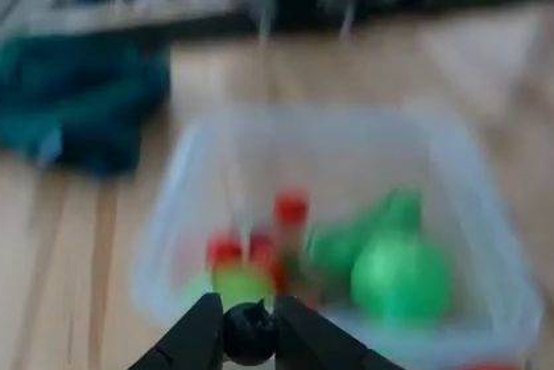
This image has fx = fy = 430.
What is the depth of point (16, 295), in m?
0.283
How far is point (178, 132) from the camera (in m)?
0.411
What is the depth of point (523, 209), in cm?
29.9
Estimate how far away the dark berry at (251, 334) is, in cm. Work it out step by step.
Physical size: about 1.4 cm
Endpoints: (251, 303), (251, 365)
Size in pixels = 365 - 303 = 62 px
Distance = focal length * physical size / size in pixels = 430 * 1.4 / 62 = 9.7 cm
